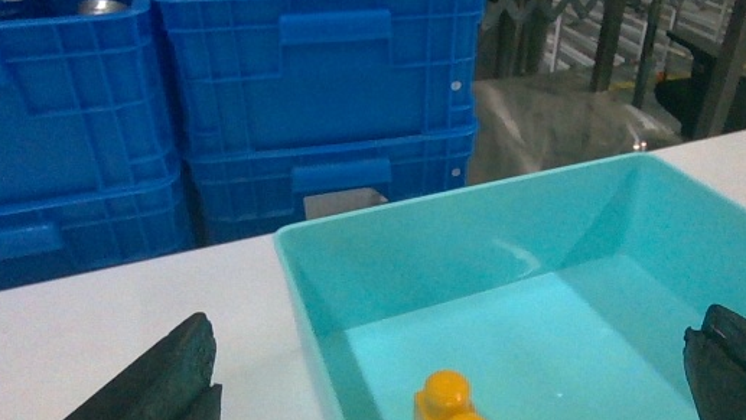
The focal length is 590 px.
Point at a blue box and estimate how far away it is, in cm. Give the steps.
Location: (254, 195)
Endpoints: (201, 201), (464, 167)
Span in pixels = √((464 - 201)² + (201 - 167)²) = 265 px
Actual span ≈ 29.1 cm
Distance from the camera = focal length · actual span / span in pixels = 590 · 29.1 / 265 = 64.8 cm
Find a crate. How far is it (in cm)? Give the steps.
Location: (283, 70)
Endpoints: (174, 60), (477, 27)
Span in pixels = √((477 - 174)² + (60 - 27)²) = 305 px
Actual span ≈ 29.7 cm
Distance from the camera = focal length · actual span / span in pixels = 590 · 29.7 / 305 = 57.5 cm
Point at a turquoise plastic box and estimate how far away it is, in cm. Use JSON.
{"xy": [556, 286], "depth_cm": 48.8}
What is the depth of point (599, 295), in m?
0.479
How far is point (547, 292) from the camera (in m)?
0.482
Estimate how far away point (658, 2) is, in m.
1.764
